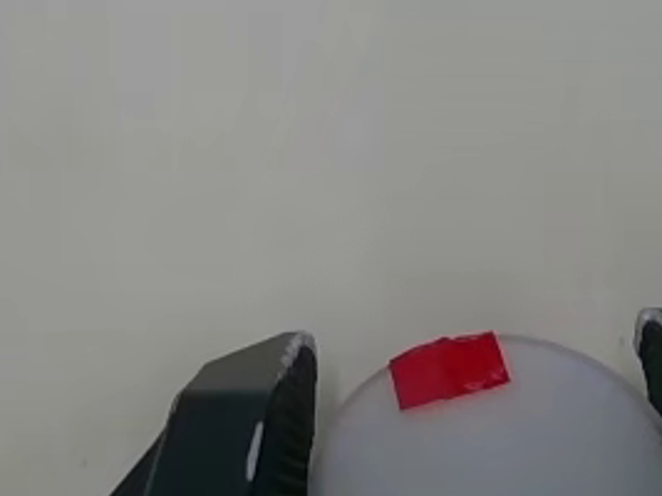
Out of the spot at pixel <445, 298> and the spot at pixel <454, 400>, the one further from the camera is the spot at pixel <445, 298>.
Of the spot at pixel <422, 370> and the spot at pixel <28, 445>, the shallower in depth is the spot at pixel <422, 370>.
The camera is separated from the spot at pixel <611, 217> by one hundred thirty-two millimetres.
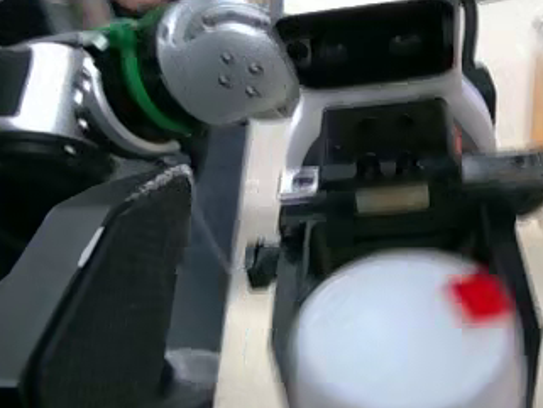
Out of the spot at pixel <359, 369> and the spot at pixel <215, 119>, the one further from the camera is the spot at pixel <215, 119>.
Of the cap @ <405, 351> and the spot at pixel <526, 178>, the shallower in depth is the cap @ <405, 351>.
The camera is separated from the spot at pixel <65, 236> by seventy-seven millimetres.
